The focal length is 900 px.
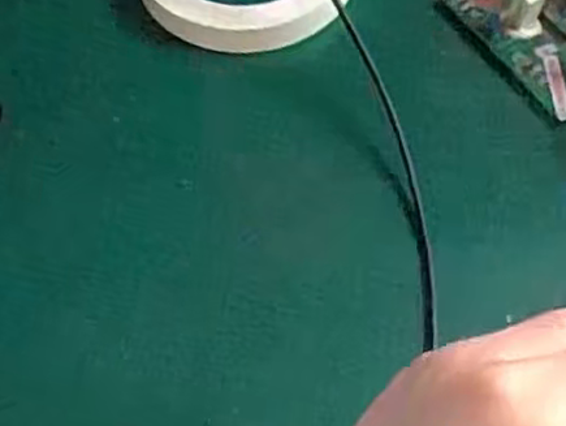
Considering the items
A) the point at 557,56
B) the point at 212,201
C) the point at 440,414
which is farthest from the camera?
the point at 212,201

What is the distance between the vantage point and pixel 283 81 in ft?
1.358

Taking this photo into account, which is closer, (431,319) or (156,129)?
(431,319)

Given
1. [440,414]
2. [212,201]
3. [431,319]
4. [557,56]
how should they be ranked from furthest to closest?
[212,201] → [557,56] → [431,319] → [440,414]

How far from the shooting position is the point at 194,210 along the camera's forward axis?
43.8 centimetres

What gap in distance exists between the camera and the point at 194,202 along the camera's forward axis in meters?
0.437

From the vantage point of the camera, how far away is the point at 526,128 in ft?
1.256

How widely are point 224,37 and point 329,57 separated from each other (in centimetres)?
4.9

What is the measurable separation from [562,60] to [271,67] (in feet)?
0.431

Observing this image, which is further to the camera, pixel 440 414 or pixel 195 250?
pixel 195 250

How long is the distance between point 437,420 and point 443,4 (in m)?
0.253

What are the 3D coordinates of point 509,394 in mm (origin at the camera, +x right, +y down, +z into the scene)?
(52, 41, 203)

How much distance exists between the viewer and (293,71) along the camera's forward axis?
411mm

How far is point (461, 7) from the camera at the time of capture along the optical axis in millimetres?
411

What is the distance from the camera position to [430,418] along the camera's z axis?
0.690 feet

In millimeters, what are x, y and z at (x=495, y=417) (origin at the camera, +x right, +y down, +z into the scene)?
(48, 46, 200)

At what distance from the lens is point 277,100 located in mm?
416

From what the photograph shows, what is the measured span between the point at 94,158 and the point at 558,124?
0.211 metres

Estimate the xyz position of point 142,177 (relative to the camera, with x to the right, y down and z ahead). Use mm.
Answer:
(-66, -17, 429)

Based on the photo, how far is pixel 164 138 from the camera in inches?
16.72

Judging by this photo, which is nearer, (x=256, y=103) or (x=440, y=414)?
(x=440, y=414)

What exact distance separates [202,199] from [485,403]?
0.251 m
